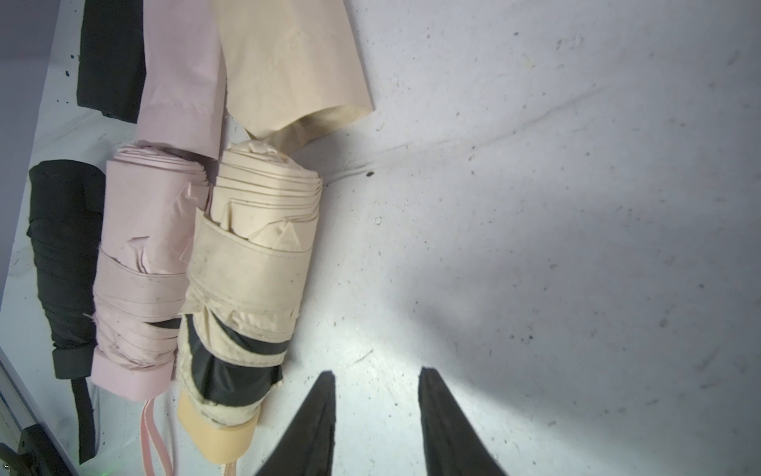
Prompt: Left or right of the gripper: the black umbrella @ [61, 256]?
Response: Left, I think.

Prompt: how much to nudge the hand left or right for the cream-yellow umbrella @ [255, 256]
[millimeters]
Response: It comes to 56 mm to the left.

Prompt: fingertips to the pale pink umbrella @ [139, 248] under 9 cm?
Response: no

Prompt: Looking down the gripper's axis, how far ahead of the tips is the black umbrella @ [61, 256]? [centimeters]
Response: It's 11.5 cm.

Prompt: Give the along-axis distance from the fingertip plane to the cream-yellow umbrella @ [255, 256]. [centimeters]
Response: About 4.2 cm along the axis.

